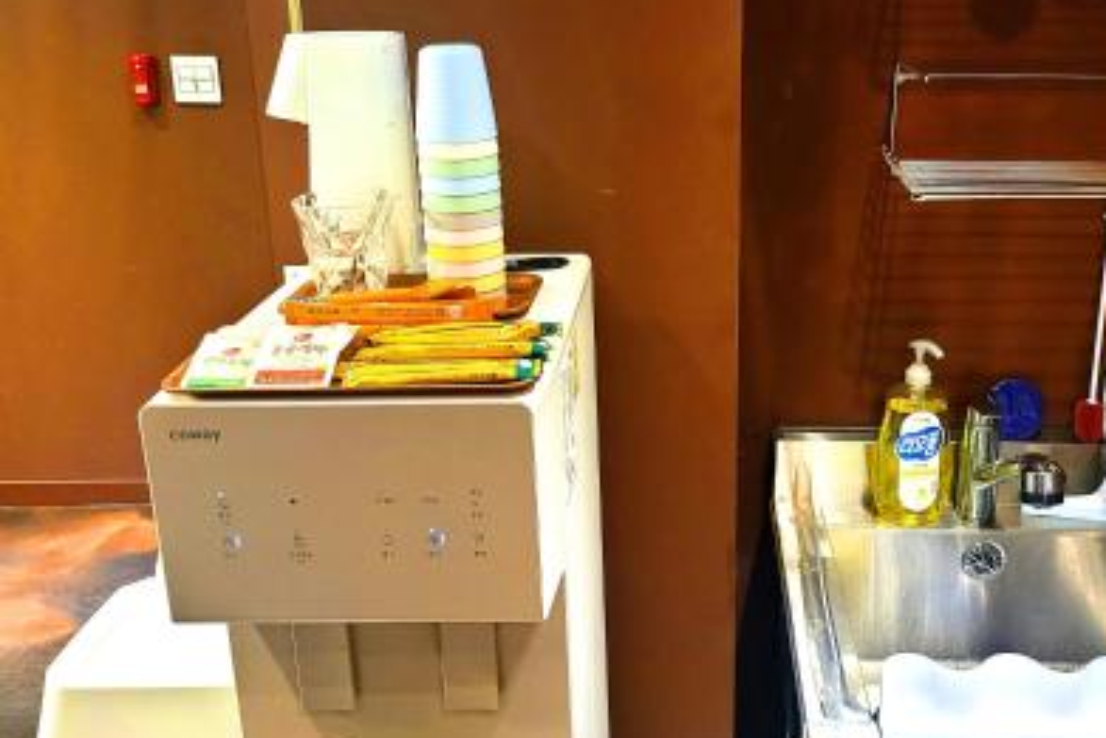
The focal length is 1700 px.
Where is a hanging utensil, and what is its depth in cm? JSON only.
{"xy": [1093, 394], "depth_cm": 210.5}
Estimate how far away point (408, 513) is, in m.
1.45
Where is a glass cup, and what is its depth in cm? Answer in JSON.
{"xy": [346, 241], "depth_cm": 159.9}
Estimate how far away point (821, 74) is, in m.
2.02
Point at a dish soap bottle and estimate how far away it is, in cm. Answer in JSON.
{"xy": [915, 448], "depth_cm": 202.2}
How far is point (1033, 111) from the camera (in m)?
2.04
